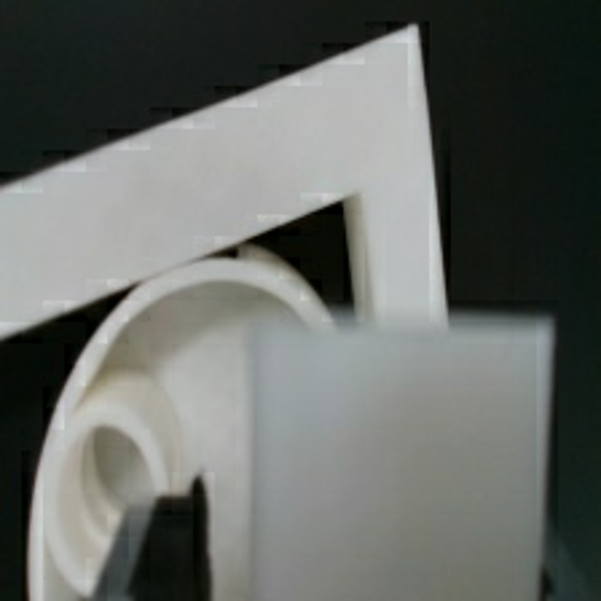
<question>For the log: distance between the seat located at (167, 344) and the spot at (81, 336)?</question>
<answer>Somewhere around 1.2 inches.</answer>
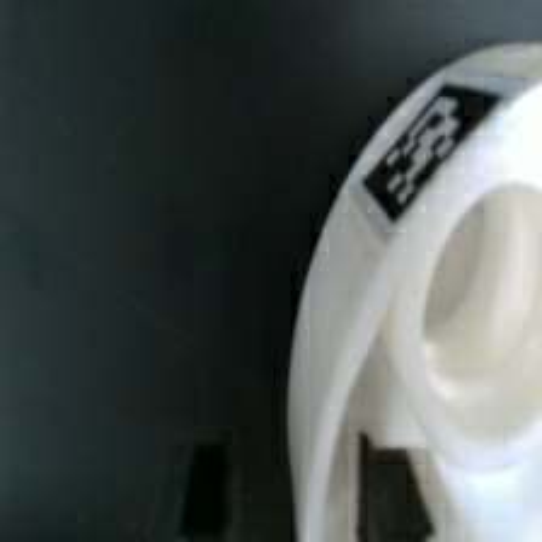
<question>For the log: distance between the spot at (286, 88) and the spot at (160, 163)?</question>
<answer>Somewhere around 1.2 inches.</answer>
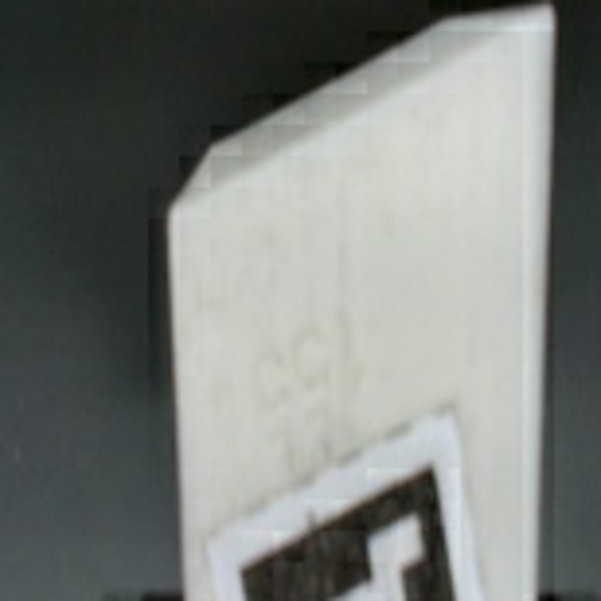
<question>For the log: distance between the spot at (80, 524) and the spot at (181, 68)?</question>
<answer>Somewhere around 1.8 inches.</answer>
